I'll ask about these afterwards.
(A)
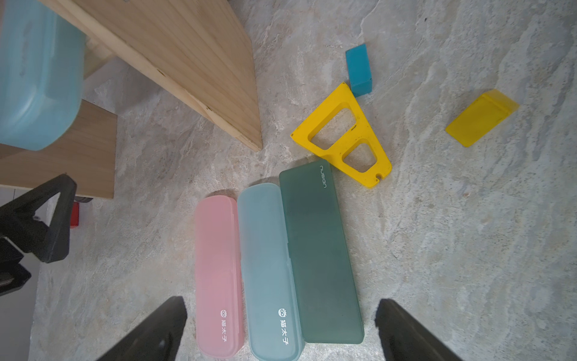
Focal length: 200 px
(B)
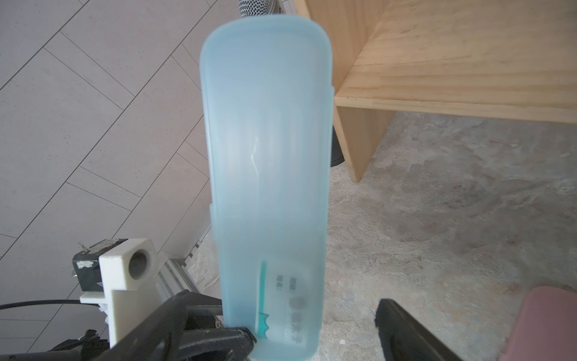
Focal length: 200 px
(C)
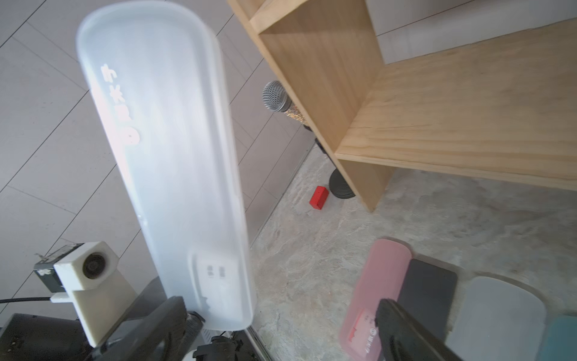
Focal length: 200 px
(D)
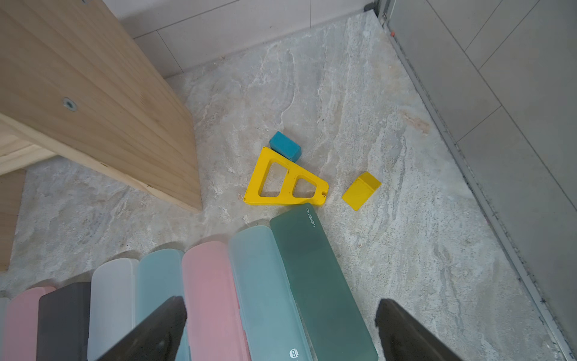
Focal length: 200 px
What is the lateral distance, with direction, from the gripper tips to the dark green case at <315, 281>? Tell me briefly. 4.6 centimetres to the right, more or less.
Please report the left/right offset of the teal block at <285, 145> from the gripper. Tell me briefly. It comes to 0.5 centimetres to the right.
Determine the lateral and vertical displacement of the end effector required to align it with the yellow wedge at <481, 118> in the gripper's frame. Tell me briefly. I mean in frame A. Jog 20.0 centimetres to the right and 5.8 centimetres up.
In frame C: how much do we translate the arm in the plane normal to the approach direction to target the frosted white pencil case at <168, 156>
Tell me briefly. 6.6 centimetres to the left and 5.2 centimetres up, roughly.
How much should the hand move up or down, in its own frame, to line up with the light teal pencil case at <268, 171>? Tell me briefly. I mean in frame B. Looks like 4.1 centimetres up.
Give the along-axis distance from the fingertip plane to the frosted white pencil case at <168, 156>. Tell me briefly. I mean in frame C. About 5.0 centimetres, forward only.
